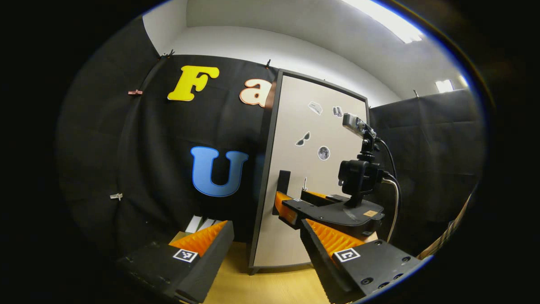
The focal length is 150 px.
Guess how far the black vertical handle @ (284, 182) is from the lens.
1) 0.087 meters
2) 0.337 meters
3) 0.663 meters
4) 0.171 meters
2)

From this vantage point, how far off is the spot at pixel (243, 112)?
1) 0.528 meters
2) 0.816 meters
2)

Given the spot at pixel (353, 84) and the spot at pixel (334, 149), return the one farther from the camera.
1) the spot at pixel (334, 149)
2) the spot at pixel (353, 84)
2)

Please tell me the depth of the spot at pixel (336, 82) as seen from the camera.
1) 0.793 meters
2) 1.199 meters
2)

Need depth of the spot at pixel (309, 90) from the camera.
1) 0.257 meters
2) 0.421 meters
2)

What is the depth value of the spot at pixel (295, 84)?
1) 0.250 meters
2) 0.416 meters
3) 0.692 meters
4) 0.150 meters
2)

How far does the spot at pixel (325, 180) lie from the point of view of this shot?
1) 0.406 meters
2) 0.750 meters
1)

